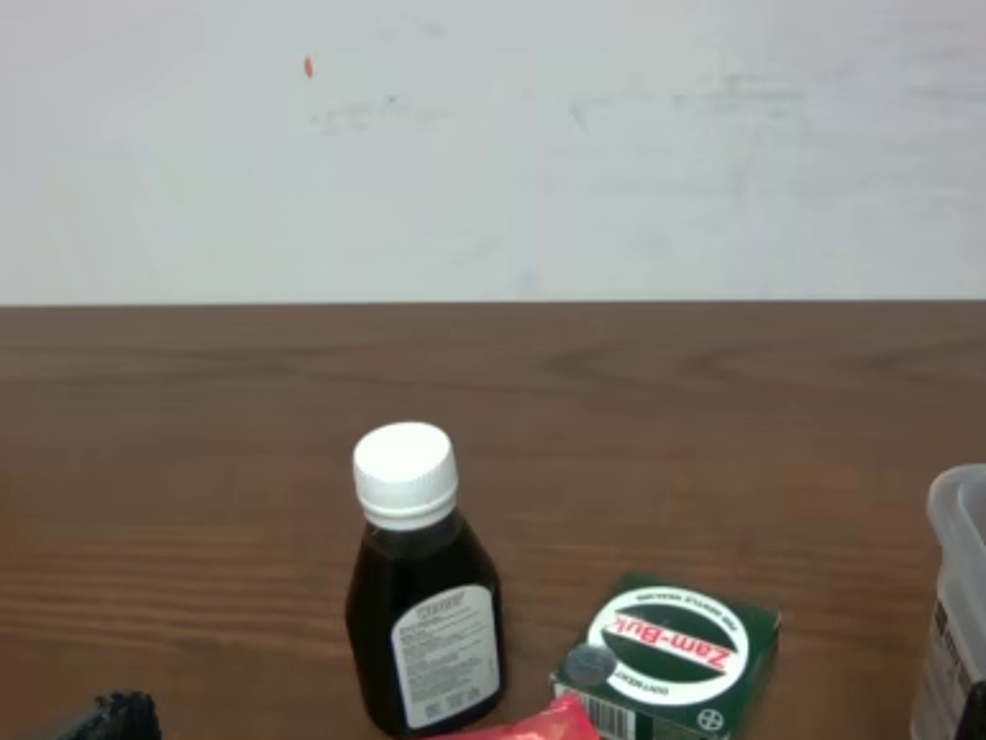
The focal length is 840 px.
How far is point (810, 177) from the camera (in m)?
0.554
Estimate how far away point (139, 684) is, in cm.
31.8
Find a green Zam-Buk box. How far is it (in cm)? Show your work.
Location: (667, 667)
Edges: (586, 635), (753, 701)
Apparent span = sqrt((753 - 586)^2 + (701 - 635)^2) = 180 px
Actual span ≈ 6.1 cm
Depth = focal length * actual span / apparent span = 840 * 6.1 / 180 = 28.5 cm
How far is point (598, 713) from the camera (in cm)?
27.8
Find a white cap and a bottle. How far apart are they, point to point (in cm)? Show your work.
White cap: pixel (405, 454), depth ≈ 24.8 cm
Bottle: pixel (421, 603), depth ≈ 25.8 cm
Offset across the image ≈ 4.6 cm
Depth offset = 25.8 - 24.8 = 1.0 cm
Straight-line distance = sqrt(offset across the image^2 + depth offset^2) = sqrt(4.6^2 + 1.0^2) = 4.7 cm
